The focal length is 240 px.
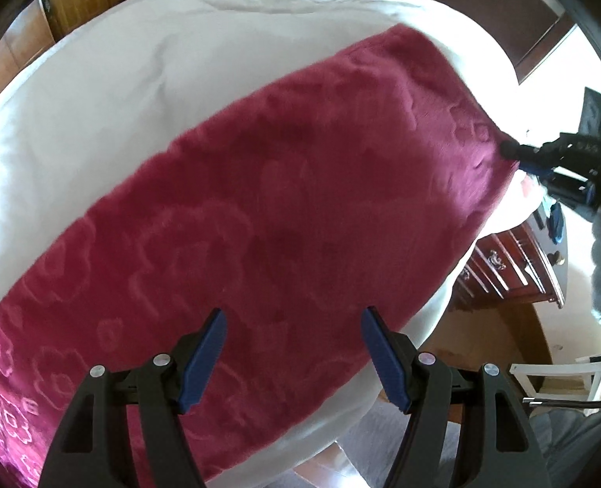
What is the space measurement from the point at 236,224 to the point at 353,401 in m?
0.162

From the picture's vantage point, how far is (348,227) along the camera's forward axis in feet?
0.473

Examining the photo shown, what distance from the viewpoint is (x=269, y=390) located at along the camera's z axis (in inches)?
5.25

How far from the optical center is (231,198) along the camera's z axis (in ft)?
0.446

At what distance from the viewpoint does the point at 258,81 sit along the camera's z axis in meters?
0.161

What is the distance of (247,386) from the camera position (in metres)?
0.131

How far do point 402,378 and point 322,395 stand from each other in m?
0.095

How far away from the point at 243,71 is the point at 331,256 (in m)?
0.168

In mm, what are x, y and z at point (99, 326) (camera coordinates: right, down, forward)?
(-127, 51, 107)

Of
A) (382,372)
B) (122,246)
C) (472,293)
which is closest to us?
(382,372)

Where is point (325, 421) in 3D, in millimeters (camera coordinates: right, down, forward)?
(20, 140, 153)

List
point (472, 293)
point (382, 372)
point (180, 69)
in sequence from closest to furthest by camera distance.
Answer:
point (382, 372)
point (180, 69)
point (472, 293)

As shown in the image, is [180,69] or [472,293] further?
[472,293]

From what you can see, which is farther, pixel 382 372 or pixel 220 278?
pixel 220 278

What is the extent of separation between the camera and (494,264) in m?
0.550

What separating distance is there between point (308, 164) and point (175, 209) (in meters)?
0.083

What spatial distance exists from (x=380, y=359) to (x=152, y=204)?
0.473 feet

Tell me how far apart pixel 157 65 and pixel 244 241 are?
0.753 ft

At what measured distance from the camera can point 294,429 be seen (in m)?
0.143

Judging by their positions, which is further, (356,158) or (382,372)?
(356,158)

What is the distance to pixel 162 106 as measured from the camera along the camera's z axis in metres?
0.164

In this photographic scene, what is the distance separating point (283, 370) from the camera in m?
0.136

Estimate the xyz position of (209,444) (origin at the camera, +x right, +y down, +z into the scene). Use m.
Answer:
(-0.064, 0.142, 0.117)
